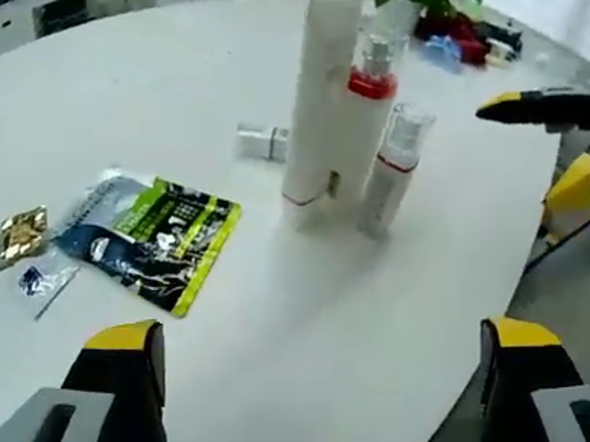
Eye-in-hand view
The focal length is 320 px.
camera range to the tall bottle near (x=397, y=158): 229 mm
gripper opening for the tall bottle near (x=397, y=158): 31 mm
